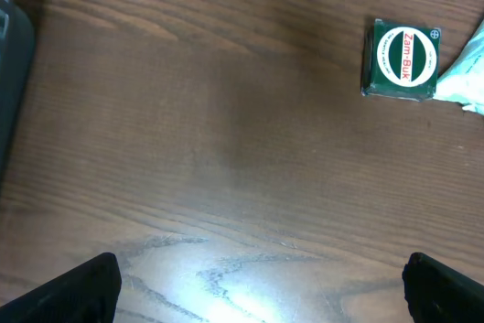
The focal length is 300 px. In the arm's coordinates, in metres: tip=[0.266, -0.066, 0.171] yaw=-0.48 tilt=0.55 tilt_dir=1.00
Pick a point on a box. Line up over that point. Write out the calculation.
Box: pixel (403, 59)
Spot straight below the gripper: (246, 218)
Error right in the picture ≈ 0.136 m
Error up in the picture ≈ 0.144 m
Picture right, in the arm's axes = (cos(yaw), sin(yaw)) = (cos(-0.48), sin(-0.48)) = (0.887, -0.462)
Picture up, in the arm's axes = (-sin(yaw), cos(yaw)) = (0.462, 0.887)
Move = error right × picture right + error up × picture up = 0.136 × (0.887, -0.462) + 0.144 × (0.462, 0.887) = (0.187, 0.065) m
Goal = tip + move = (0.266, -0.066) + (0.187, 0.065) = (0.453, -0.001) m
Distance to move = √(0.187² + 0.065²) = 0.198 m
Lined up already (within 0.02 m)? 0.198 ≥ 0.02, so no
